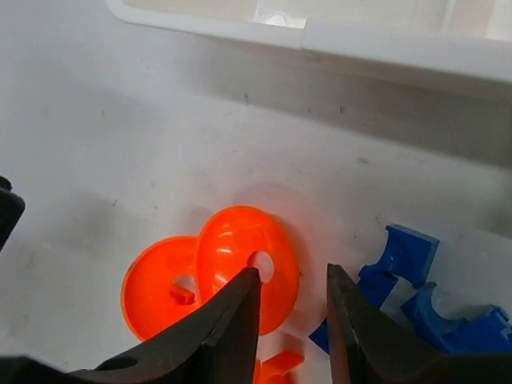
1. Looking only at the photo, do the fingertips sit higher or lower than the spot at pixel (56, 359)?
higher
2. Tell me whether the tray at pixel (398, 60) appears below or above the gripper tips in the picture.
above
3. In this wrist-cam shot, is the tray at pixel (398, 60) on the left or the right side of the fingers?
right
